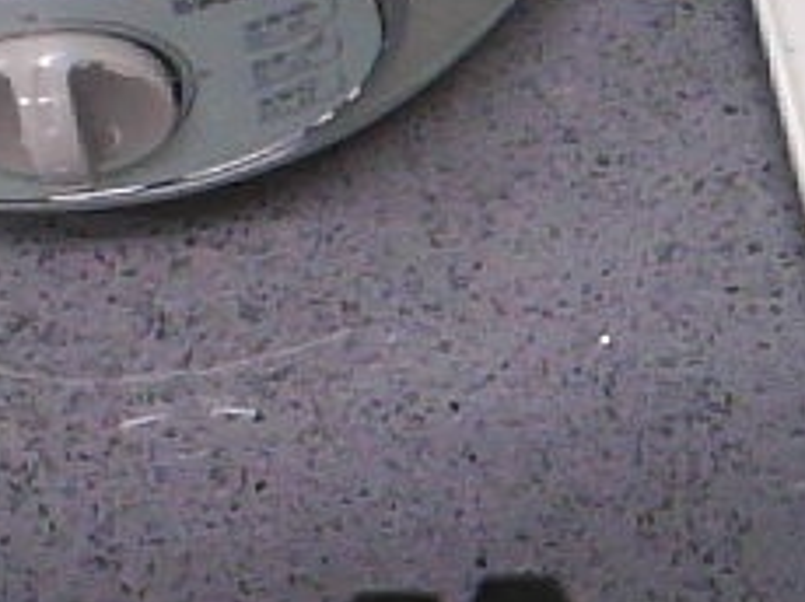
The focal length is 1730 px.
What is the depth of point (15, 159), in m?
0.29
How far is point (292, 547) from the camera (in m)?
0.35
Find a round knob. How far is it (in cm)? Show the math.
Position in the image: (61, 110)
Edge pixels: (59, 33), (59, 183)
Size in the image = 183 − 33 = 150 px
Physical size ≈ 2.6 cm
Depth = focal length × physical size / size in the image = 1730 × 2.6 / 150 = 30.0 cm
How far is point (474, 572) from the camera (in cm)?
34.9
